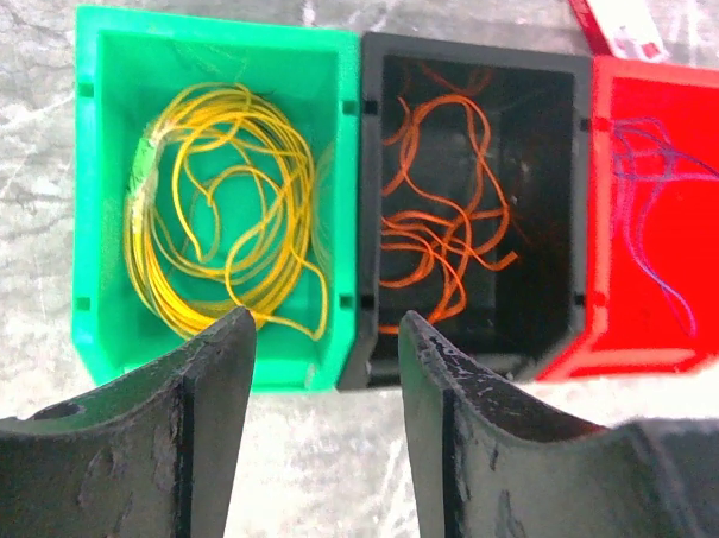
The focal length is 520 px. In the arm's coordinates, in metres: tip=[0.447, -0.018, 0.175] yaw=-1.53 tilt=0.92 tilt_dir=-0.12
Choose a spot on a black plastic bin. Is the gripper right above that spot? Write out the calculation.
Black plastic bin: at (517, 323)
Where the gripper would land: (284, 290)
Offset right in the picture ≈ 0.139 m
Offset up in the picture ≈ -0.020 m
Picture right, in the arm's axes = (cos(yaw), sin(yaw)) = (cos(-1.53), sin(-1.53)) = (0.041, -0.999)
Picture up, in the arm's axes = (-sin(yaw), cos(yaw)) = (0.999, 0.041)
Move = offset right * picture right + offset up * picture up = 0.139 * (0.041, -0.999) + (-0.020) * (0.999, 0.041) = (-0.014, -0.140) m
Target = tip + move = (0.447, -0.018) + (-0.014, -0.140) = (0.433, -0.158) m
Length of the move = sqrt((-0.014)^2 + (-0.140)^2) = 0.141 m
Lined up (within 0.02 m)? 0.141 >= 0.02, so no
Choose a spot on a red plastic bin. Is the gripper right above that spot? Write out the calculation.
Red plastic bin: at (686, 122)
Where the gripper would land: (284, 290)
Offset right in the picture ≈ 0.245 m
Offset up in the picture ≈ 0.105 m
Picture right, in the arm's axes = (cos(yaw), sin(yaw)) = (cos(-1.53), sin(-1.53)) = (0.041, -0.999)
Picture up, in the arm's axes = (-sin(yaw), cos(yaw)) = (0.999, 0.041)
Move = offset right * picture right + offset up * picture up = 0.245 * (0.041, -0.999) + 0.105 * (0.999, 0.041) = (0.115, -0.240) m
Target = tip + move = (0.447, -0.018) + (0.115, -0.240) = (0.562, -0.258) m
Length of the move = sqrt(0.115^2 + (-0.240)^2) = 0.266 m
Lined up (within 0.02 m)? 0.266 >= 0.02, so no
